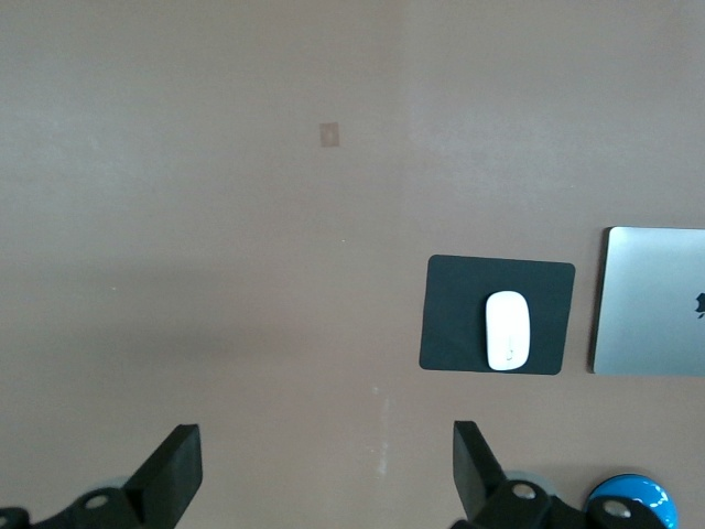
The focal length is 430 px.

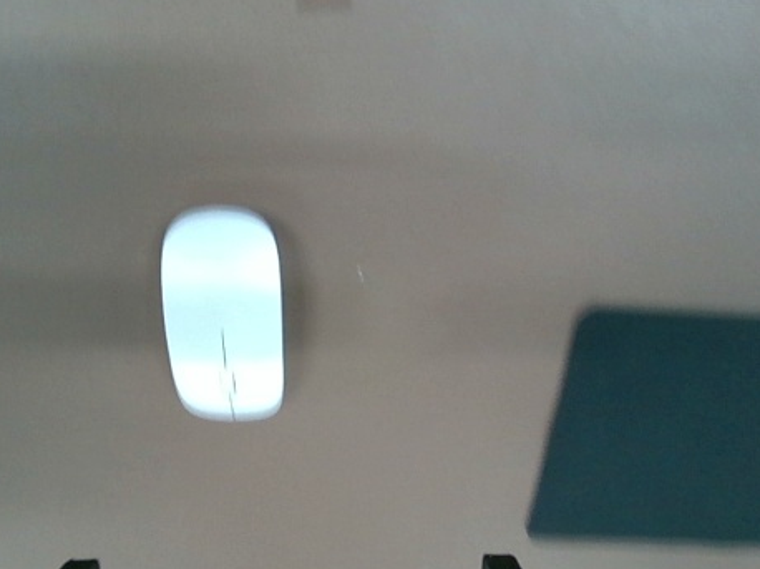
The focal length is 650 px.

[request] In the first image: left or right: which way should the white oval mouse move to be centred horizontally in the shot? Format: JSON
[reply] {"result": "left"}
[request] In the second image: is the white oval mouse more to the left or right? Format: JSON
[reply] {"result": "left"}
